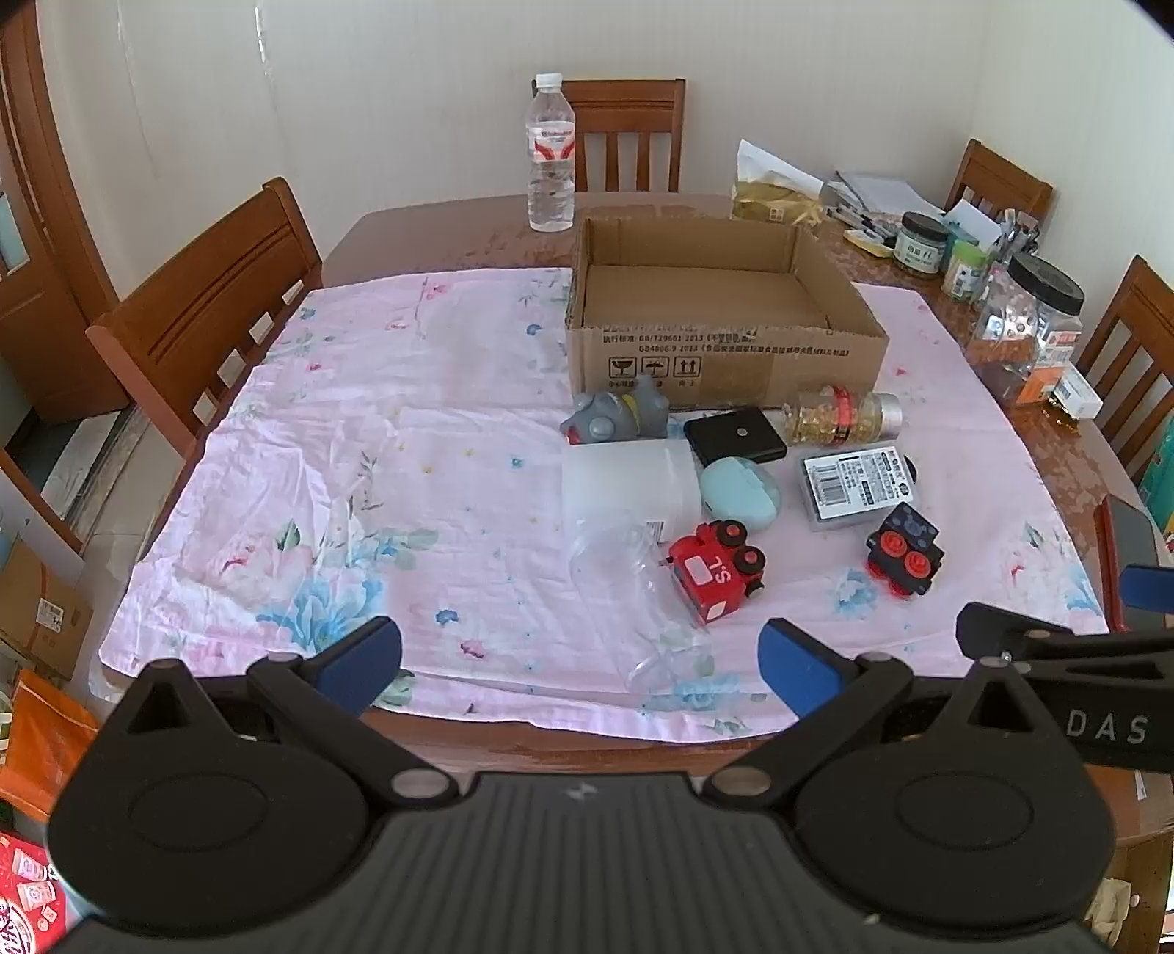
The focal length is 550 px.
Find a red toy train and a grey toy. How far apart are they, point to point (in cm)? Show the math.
Red toy train: pixel (719, 571), depth: about 30.0 cm
Grey toy: pixel (601, 415), depth: about 37.2 cm
Difference in the image plane: about 11.6 cm
Depth difference = 37.2 - 30.0 = 7.2 cm
Straight-line distance = sqrt(difference in the image plane^2 + depth difference^2) = sqrt(11.6^2 + 7.2^2) = 13.7 cm
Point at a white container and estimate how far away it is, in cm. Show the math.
Location: (625, 481)
Edges: (563, 499), (699, 487)
Apparent span = sqrt((699 - 563)^2 + (499 - 487)^2) = 137 px
Actual span: about 8.2 cm
Depth = focal length * actual span / apparent span = 550 * 8.2 / 137 = 32.9 cm
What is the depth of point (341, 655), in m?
0.110
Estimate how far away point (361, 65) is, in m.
1.015
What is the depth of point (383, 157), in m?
1.230
